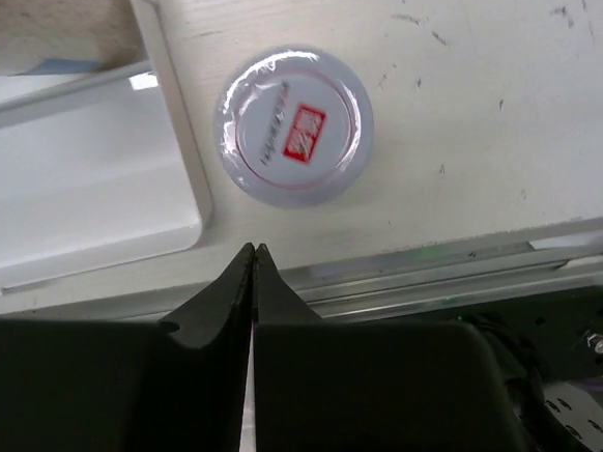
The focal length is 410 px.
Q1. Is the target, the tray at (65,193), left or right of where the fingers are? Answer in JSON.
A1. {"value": "left"}

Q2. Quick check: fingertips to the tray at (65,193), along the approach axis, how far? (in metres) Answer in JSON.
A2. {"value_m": 0.091}

